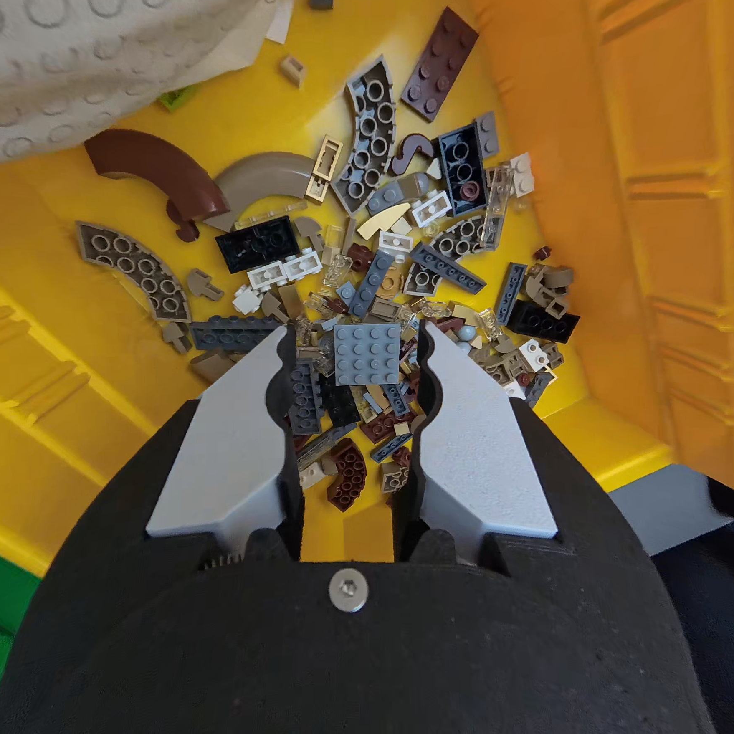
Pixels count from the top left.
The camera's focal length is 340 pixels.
depth from camera for the point at (147, 327)
Answer in a sentence.
It's 15.2 cm away.

How far is it from the point at (215, 152) over to the point at (379, 429)? Tell me briefly.
About 15.8 cm, straight-line.

quick check: the point at (215, 152) or the point at (379, 429) closer to cam? Answer in a sentence.
It looks like the point at (215, 152) is nearer.

Along the viewing direction, how far away is the point at (540, 187)? Tell me briefly.
Estimated at 14.7 cm.

Which of these two is further from the camera: the point at (206, 73), the point at (348, 483)? Answer in a sentence.
The point at (348, 483) sits farther back.

What depth does the camera see the point at (645, 34) at? Tell me briefly.
Estimated at 8.5 cm.

